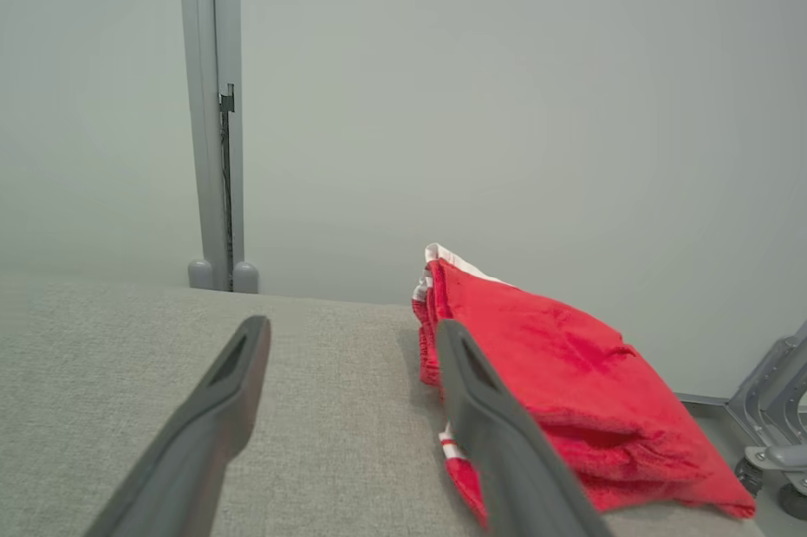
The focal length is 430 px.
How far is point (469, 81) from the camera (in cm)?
53.6
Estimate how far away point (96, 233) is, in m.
0.642
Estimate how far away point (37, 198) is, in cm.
61.1
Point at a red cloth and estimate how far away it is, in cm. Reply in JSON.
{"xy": [620, 427], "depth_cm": 22.4}
